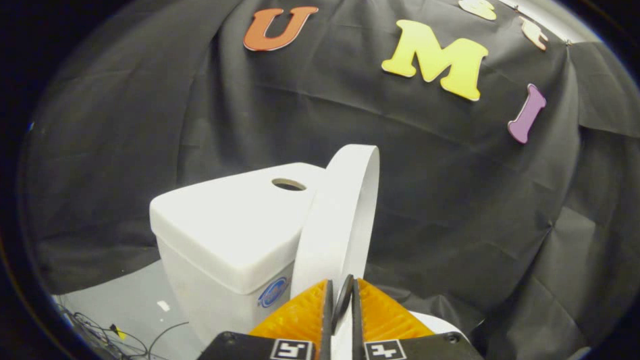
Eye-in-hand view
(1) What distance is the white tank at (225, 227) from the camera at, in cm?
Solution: The camera is 15.3 centimetres from the white tank at (225, 227).
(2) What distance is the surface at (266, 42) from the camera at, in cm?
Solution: The camera is 79.5 centimetres from the surface at (266, 42).
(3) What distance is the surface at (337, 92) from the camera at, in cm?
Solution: The camera is 83.5 centimetres from the surface at (337, 92).
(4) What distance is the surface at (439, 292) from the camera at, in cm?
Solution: The camera is 90.5 centimetres from the surface at (439, 292).
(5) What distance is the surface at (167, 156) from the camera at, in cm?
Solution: The camera is 91.6 centimetres from the surface at (167, 156).
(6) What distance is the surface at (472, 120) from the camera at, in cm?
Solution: The camera is 68.0 centimetres from the surface at (472, 120).
